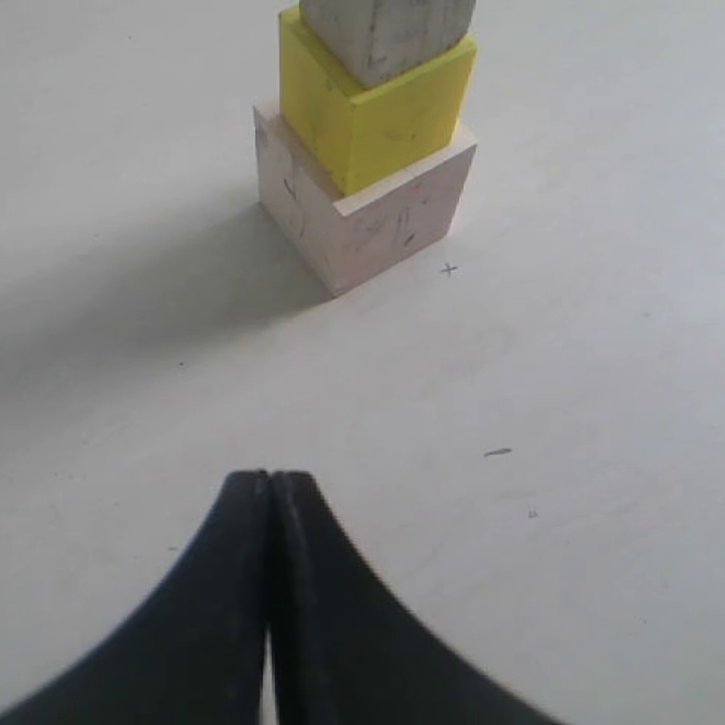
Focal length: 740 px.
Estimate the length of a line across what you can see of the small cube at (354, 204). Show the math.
Physical span: about 10.7 cm
Edges: (261, 192), (452, 218)
Span in the image = sqrt((452 - 261)^2 + (218 - 192)^2) = 193 px
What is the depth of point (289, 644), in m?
0.086
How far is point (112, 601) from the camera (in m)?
0.341
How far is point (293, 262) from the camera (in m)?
0.421
